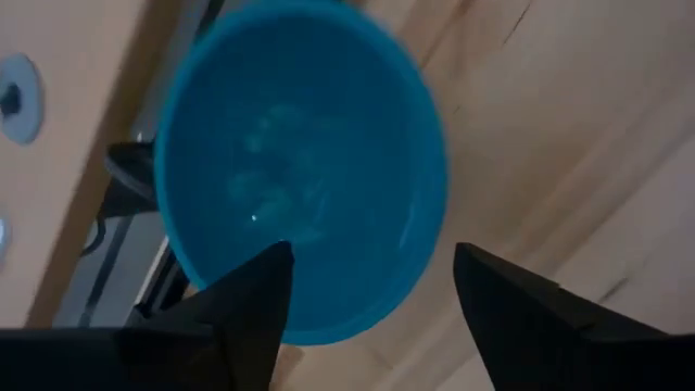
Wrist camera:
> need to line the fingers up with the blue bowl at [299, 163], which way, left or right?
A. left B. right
A. left
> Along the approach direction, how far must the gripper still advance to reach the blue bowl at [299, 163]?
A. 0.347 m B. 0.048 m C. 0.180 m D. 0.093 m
D. 0.093 m
